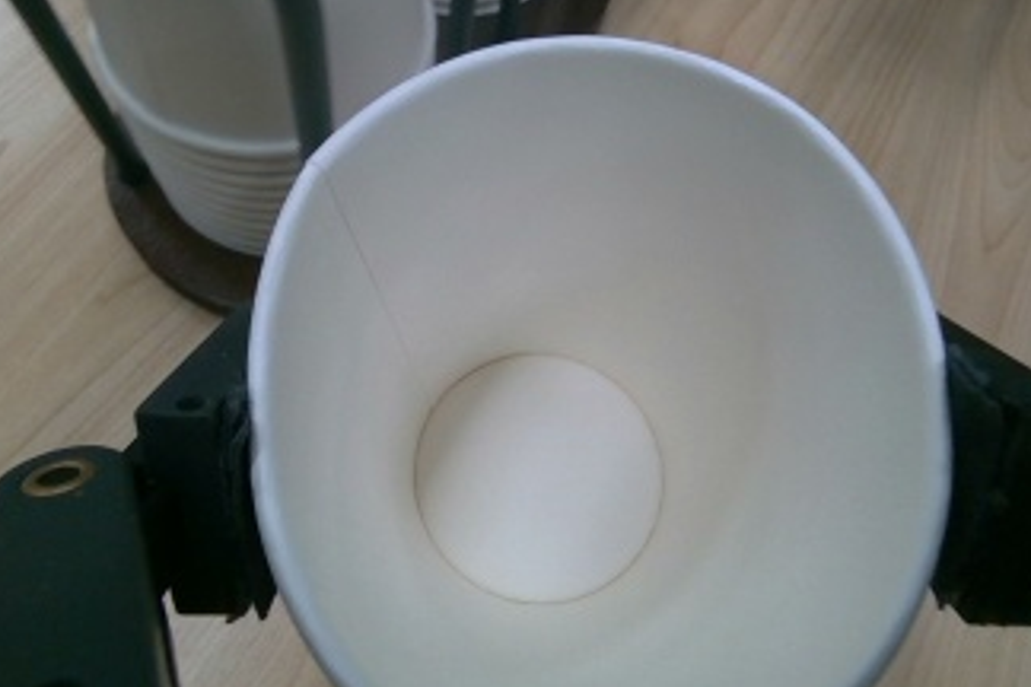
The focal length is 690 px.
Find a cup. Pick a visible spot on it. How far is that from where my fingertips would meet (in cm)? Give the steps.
Where the fingertips would meet: pixel (564, 327), depth ≈ 11.2 cm
Cup: pixel (593, 364), depth ≈ 13.1 cm
Ahead = object depth − fingertip depth = 13.1 − 11.2 = 1.9 cm
Right of the fingertips ≈ 0.7 cm
Down from the fingertips ≈ 0.7 cm
Distance = √(ahead² + right² + down²) = √(1.9² + 0.7² + 0.7²) = 2.1 cm
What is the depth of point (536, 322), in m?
0.12
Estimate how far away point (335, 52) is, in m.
0.13
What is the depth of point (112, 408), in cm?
17.6
